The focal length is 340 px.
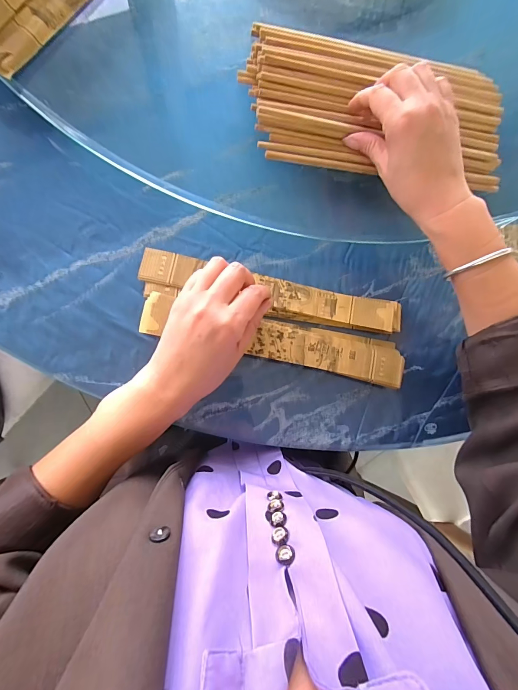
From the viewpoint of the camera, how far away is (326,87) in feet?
1.08

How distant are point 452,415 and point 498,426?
0.235 ft

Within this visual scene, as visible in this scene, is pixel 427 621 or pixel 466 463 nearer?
pixel 427 621

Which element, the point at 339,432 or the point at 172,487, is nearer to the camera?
the point at 172,487

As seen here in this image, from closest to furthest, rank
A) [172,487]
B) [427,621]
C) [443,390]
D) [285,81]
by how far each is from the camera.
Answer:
1. [427,621]
2. [172,487]
3. [285,81]
4. [443,390]

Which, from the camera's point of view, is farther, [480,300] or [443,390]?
[443,390]

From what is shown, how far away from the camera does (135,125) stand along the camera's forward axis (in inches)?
13.58

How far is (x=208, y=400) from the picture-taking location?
340 mm

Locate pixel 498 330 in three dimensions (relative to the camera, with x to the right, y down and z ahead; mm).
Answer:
(205, -13, 293)

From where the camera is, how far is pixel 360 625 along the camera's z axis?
169mm

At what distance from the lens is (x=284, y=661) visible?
0.492ft

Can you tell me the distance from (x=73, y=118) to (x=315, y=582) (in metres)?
0.43

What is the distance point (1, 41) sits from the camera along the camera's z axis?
11.90 inches

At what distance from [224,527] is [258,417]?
134 millimetres

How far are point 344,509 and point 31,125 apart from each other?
45.9cm

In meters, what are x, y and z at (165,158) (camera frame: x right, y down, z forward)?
(-0.097, -0.194, 0.355)

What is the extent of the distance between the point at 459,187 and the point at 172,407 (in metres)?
0.31

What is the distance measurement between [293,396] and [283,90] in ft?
0.98

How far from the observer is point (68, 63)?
0.33 meters

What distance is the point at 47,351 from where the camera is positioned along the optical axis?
0.32m

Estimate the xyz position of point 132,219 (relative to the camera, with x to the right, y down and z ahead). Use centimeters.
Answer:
(-12.9, -12.8, 35.1)

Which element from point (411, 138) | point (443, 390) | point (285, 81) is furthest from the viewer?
point (443, 390)

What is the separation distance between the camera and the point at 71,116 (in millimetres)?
324
